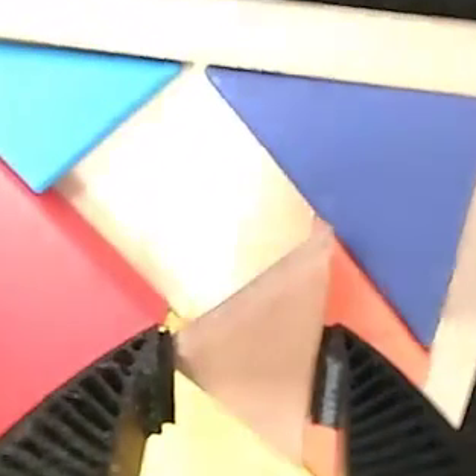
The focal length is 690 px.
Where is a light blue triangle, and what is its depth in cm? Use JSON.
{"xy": [32, 96], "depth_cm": 11.8}
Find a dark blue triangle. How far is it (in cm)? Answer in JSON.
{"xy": [380, 171], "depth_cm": 12.0}
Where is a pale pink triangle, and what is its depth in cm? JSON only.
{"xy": [259, 355], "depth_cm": 11.6}
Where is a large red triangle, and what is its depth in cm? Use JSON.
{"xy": [0, 298], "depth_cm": 13.4}
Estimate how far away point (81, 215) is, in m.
0.131
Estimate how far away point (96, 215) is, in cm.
13.1
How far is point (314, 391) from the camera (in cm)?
12.1
